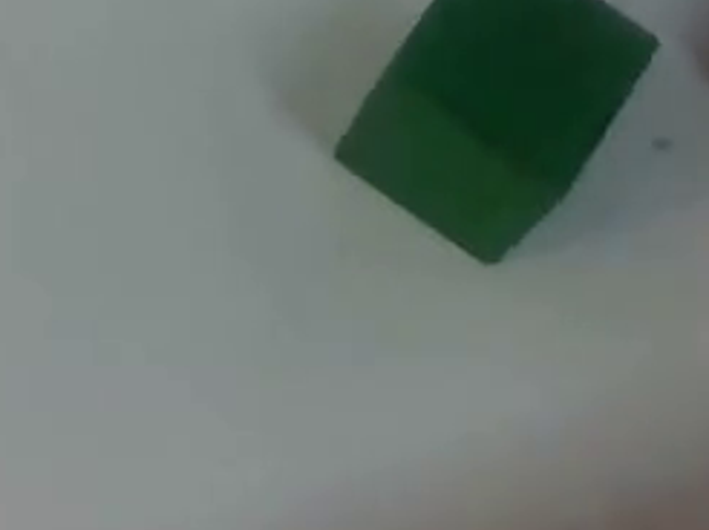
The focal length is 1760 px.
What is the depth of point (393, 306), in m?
0.421
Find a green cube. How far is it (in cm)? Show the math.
Position in the image: (520, 64)
Edge pixels: (406, 38), (585, 160)
Size in the image = sqrt((585 - 406)**2 + (160 - 38)**2) = 217 px
True size ~ 4.8 cm
Depth = focal length * true size / size in the image = 1760 * 4.8 / 217 = 38.9 cm
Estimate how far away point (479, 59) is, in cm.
39.5
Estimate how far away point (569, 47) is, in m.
0.400
